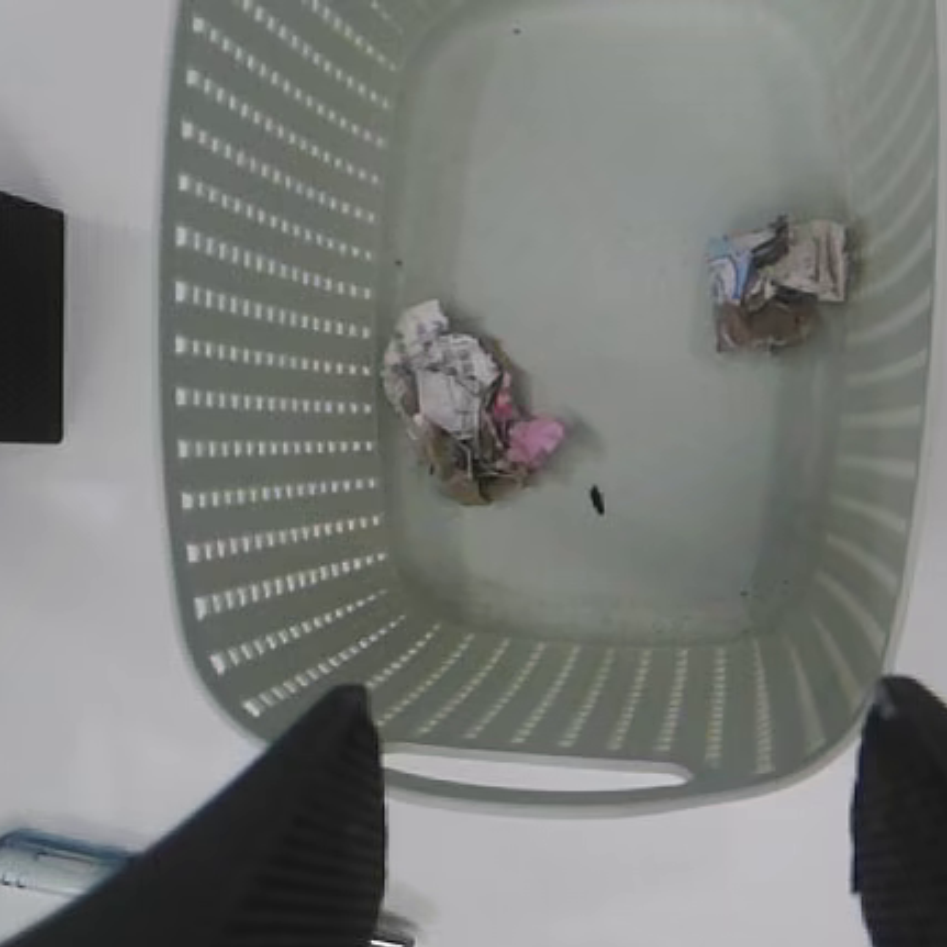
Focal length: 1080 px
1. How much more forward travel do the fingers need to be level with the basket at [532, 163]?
around 8.7 in
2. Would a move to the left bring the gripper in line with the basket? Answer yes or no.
yes
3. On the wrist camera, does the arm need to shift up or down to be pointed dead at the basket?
up
